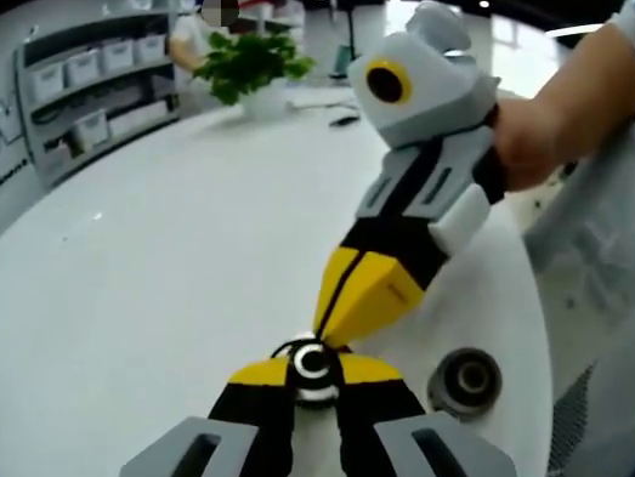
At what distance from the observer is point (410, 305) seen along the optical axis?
0.109 meters

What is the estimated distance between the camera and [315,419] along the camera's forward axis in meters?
0.110

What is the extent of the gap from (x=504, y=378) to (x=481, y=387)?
3.8 cm

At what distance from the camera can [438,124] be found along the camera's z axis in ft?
0.406

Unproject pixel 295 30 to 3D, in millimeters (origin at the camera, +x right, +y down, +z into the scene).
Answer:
(-315, -3281, 3113)

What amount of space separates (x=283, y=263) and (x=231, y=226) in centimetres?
8.4

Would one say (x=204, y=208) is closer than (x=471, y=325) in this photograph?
No

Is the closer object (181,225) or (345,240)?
(345,240)

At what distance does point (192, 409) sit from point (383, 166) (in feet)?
0.639

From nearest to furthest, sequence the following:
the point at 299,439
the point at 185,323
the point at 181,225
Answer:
the point at 299,439
the point at 185,323
the point at 181,225

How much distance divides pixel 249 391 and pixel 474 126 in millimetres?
160

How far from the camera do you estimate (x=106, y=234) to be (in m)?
0.264

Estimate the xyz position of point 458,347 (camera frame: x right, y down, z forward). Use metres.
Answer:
(0.089, 0.069, 0.136)

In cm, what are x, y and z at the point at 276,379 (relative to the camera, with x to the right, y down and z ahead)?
(-1.5, 5.3, 8.6)

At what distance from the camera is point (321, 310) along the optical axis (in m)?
0.122

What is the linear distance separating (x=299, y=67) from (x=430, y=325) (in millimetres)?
725

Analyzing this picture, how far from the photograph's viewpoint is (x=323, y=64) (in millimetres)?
3851

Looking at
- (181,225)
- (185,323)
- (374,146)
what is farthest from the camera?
(374,146)

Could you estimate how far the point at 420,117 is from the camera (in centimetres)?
12.6

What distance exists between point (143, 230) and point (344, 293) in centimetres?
27.1

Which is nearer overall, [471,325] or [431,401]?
[431,401]

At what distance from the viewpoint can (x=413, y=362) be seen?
0.436 feet

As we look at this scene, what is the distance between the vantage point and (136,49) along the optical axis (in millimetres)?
1260
